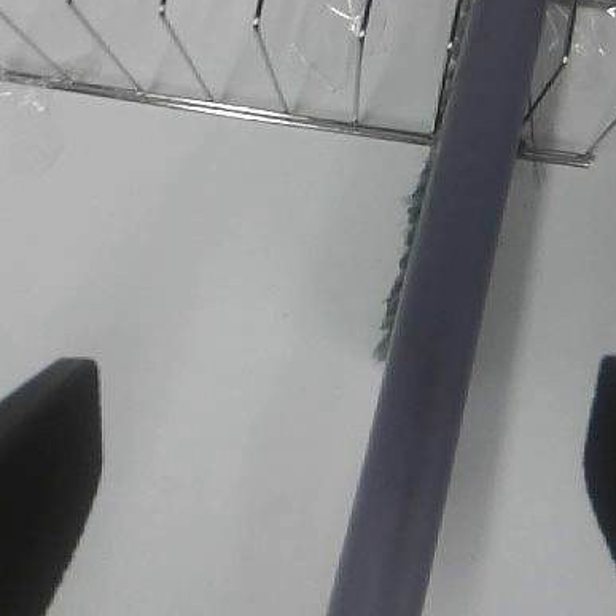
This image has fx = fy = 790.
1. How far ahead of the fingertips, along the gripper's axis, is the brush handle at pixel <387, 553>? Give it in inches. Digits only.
3.5
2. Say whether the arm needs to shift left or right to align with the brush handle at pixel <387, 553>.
right
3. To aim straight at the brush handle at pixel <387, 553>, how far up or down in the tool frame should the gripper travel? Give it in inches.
down 4.5
